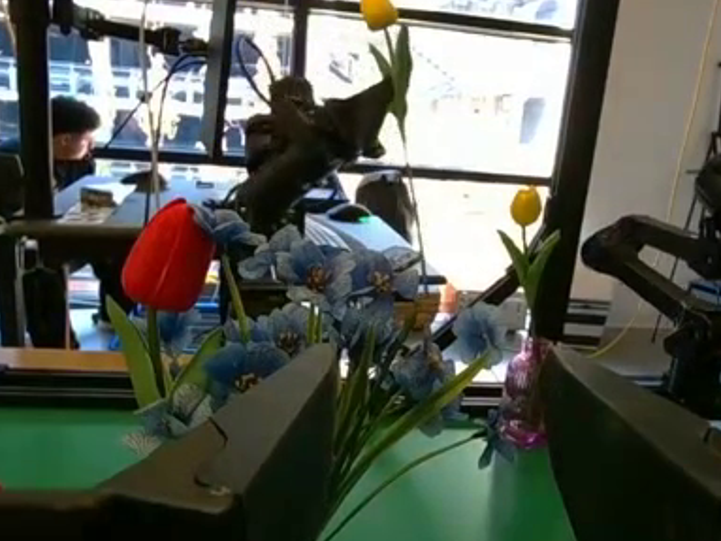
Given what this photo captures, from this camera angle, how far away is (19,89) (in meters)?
1.043

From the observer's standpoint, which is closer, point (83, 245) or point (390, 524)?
point (390, 524)

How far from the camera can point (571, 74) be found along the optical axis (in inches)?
27.94

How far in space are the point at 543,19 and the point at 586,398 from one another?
3645 millimetres

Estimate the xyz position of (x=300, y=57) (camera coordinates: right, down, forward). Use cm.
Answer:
(-32.6, -116.7, 334.6)

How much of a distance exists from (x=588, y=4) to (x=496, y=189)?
289.1 cm

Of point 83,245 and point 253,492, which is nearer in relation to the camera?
point 253,492

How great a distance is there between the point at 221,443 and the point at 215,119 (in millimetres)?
1164

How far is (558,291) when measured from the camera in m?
0.772

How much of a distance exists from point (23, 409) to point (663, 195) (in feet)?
11.039

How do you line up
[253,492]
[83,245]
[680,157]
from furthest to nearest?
[680,157]
[83,245]
[253,492]

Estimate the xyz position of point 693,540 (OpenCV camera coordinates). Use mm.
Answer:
(34, 27, 60)

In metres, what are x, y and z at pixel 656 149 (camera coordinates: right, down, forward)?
(1.621, -0.661, 3.251)

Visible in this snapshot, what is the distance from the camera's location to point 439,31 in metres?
3.324

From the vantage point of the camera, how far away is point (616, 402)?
7.9 centimetres

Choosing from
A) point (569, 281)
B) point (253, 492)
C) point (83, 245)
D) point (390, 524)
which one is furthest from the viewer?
point (83, 245)

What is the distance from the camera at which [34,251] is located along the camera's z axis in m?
1.186

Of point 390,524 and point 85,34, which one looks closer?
point 390,524

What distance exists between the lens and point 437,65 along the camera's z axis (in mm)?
3374

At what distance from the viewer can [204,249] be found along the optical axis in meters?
0.252

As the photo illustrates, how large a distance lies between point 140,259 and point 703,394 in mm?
846

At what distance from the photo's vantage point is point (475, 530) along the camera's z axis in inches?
23.44

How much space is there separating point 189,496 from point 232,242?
0.202 meters
